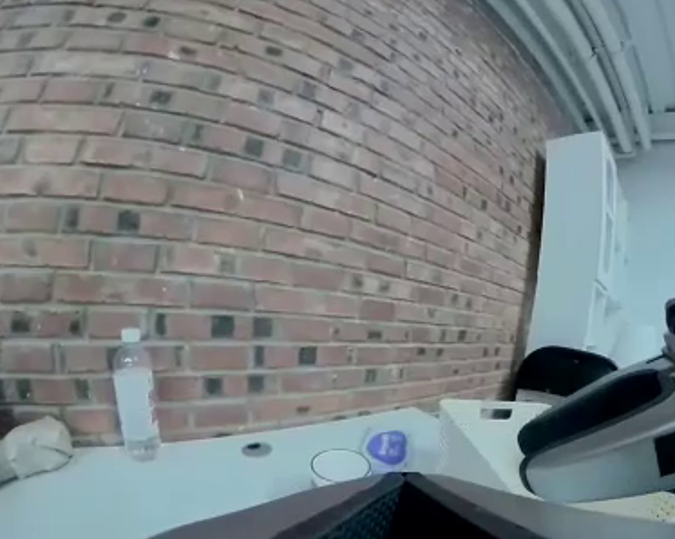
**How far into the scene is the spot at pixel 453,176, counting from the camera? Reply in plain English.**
The camera is 31.9 inches from the spot at pixel 453,176.

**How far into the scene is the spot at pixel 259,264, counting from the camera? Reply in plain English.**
The camera is 21.8 inches from the spot at pixel 259,264.

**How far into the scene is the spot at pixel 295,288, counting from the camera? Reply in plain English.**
The camera is 23.0 inches from the spot at pixel 295,288.

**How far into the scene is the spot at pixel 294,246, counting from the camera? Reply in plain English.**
The camera is 23.1 inches from the spot at pixel 294,246.

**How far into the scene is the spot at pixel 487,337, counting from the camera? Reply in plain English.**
The camera is 35.3 inches from the spot at pixel 487,337.

